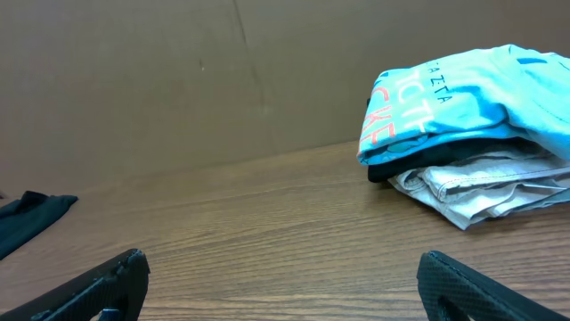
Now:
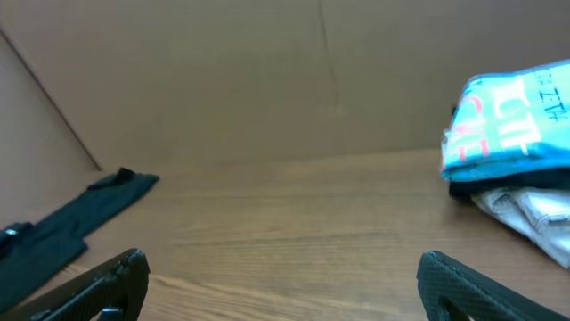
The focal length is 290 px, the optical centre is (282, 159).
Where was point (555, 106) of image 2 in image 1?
[441, 88]
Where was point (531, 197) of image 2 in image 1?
[432, 171]
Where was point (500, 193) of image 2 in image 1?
[409, 171]
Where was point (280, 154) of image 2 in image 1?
[211, 160]
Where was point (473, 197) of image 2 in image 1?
[389, 179]
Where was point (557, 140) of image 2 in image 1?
[445, 117]
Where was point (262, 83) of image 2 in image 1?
[185, 87]
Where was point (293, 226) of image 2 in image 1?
[224, 229]
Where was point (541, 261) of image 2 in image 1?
[445, 228]
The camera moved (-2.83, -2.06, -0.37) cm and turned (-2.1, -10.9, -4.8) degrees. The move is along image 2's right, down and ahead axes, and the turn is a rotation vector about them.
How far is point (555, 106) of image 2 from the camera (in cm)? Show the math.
Same point in image 1: (441, 88)
Lens distortion: small
Without the rotation = (441, 88) rotated by (2.1, 10.9, 4.8) degrees = (531, 84)
Parallax in x = 531 − 555 = -24 px
Pixels from centre = 531 − 282 = 249 px
Depth = (focal length × move right − pixels from centre × move ahead) / parallax = (290 × (-2.83) − 249 × (-0.37)) / (-24) = (-820.7 − (-92.13)) / (-24) = -728.57 / (-24) = 30.4 cm
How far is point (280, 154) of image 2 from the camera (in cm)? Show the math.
Same point in image 1: (211, 160)
Lens distortion: small
Without the rotation = (211, 160) rotated by (2.1, 10.9, 4.8) degrees = (268, 146)
Parallax in x = 268 − 280 = -12 px
Pixels from centre = 268 − 282 = -14 px
Depth = (focal length × move right − pixels from centre × move ahead) / parallax = (290 × (-2.83) − (-14) × (-0.37)) / (-12) = (-820.7 − 5.18) / (-12) = -825.88 / (-12) = 68.8 cm
